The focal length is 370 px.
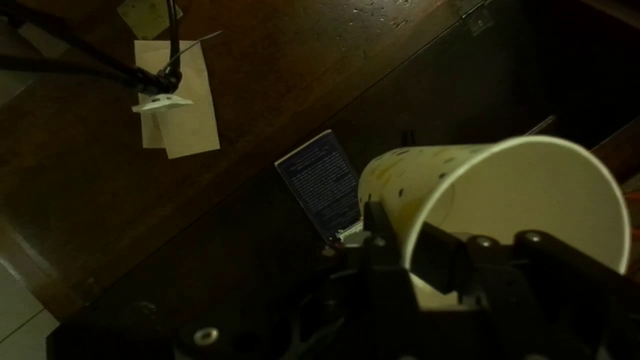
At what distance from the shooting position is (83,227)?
0.62 meters

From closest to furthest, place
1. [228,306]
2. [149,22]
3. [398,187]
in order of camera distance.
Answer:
1. [228,306]
2. [398,187]
3. [149,22]

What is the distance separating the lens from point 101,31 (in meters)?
0.57

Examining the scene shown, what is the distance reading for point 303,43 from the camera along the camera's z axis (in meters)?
0.59

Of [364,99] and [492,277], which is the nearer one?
[492,277]

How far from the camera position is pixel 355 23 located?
585 mm

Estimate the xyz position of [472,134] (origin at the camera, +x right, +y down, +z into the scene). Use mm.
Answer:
(257, -81, 625)

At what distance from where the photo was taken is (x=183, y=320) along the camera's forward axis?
0.66 m

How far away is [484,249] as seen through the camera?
120 millimetres

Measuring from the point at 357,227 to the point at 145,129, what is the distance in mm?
380

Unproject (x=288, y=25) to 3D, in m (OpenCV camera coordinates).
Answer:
(-0.053, -0.247, 0.580)

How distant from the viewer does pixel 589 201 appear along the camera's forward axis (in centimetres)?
15.8

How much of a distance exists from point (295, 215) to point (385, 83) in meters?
0.27

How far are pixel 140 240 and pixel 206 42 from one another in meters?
0.35

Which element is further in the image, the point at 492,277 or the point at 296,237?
the point at 296,237

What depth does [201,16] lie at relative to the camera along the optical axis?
0.57m

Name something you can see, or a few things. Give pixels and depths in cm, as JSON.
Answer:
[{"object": "cup", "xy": [392, 182], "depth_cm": 17.4}]

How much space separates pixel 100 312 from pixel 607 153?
833 mm
